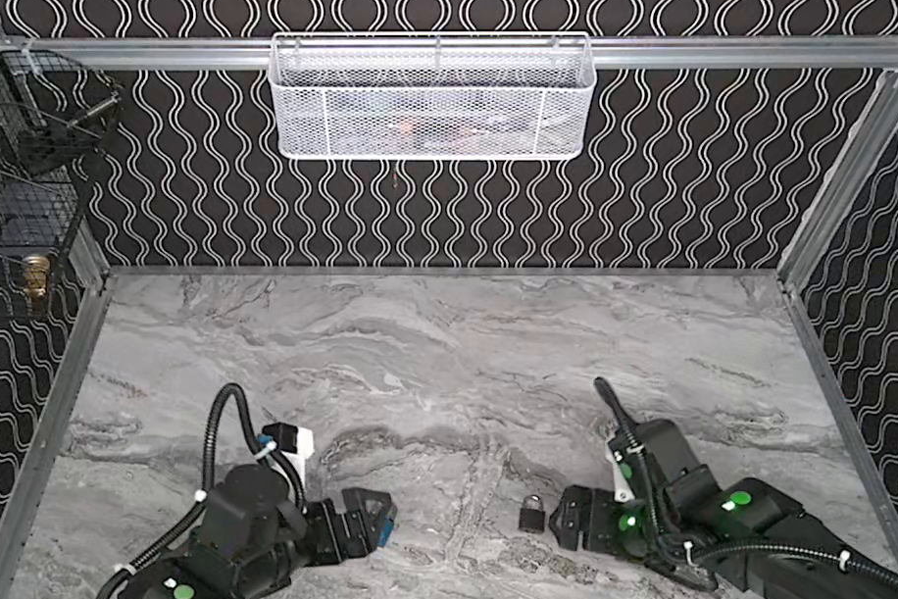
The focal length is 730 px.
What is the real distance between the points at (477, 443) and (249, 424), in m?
0.416
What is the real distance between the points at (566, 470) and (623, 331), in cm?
26.1
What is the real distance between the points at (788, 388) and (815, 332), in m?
0.183
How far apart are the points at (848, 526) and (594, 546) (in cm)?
43.3
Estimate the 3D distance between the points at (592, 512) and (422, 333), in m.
0.468
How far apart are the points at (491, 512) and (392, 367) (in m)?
0.270
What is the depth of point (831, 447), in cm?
101.7
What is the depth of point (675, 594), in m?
0.888
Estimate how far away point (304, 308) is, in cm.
117.5
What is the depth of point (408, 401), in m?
1.065
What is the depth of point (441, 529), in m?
0.940
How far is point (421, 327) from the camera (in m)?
1.152
